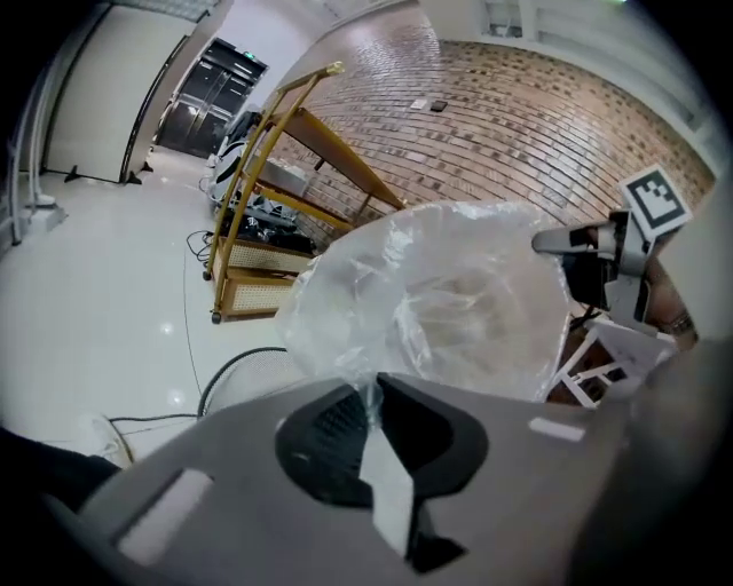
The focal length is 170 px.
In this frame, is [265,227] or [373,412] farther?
[265,227]

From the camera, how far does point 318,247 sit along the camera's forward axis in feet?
3.872

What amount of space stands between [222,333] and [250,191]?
438 mm

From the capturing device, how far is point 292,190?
1.141 m

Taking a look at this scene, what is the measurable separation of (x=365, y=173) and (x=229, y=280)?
0.559 metres

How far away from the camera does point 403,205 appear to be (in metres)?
0.764

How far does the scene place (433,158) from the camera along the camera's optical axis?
0.766 m

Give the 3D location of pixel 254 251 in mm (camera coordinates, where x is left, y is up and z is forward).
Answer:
(521, 173, 680)

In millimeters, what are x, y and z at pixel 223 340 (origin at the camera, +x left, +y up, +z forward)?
(461, -160, 434)

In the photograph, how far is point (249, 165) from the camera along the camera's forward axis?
0.800m

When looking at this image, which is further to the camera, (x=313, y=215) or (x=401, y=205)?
(x=401, y=205)

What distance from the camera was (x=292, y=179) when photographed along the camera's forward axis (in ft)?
3.536

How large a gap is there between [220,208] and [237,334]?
0.900 meters

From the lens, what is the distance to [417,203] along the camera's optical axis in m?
0.821

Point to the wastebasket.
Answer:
(226,374)

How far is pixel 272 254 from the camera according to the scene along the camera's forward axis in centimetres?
75.7

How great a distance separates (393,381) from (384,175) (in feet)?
3.632

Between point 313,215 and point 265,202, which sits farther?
point 265,202
